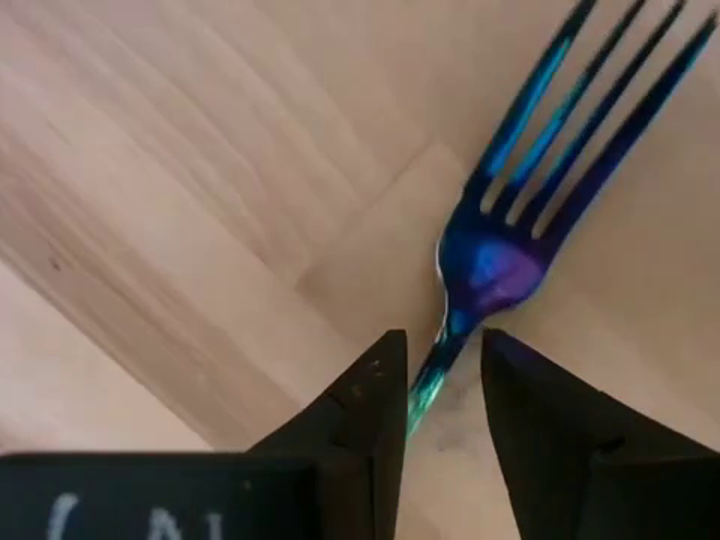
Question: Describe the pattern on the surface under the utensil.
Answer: It has a pale wood grain with streaks running diagonally and visible seams between the pieces.

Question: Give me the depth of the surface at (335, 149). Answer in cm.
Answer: 10.7

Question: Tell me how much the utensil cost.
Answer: Can't tell from the photo.

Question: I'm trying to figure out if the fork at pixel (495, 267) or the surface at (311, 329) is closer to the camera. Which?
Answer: fork at pixel (495, 267)

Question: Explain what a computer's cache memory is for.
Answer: It keeps frequently used data close to the processor so it can be reached faster.

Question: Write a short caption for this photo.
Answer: Iridescent fork between dark gripper jaws

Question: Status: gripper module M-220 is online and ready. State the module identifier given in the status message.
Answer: The module identifier is M-220.

